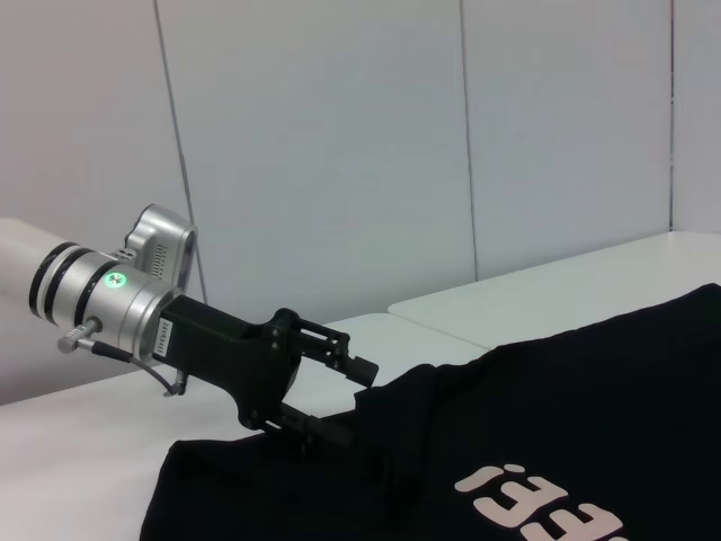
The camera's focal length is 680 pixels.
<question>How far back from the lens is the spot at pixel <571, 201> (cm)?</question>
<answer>103.9cm</answer>
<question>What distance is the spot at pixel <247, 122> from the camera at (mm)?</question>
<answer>807mm</answer>
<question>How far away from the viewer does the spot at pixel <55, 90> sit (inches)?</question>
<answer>28.4in</answer>
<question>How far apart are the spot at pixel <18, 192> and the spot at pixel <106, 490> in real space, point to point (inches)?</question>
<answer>14.7in</answer>
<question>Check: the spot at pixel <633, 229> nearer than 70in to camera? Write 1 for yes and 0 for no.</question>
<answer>1</answer>
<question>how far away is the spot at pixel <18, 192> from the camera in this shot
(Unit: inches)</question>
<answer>28.3in</answer>
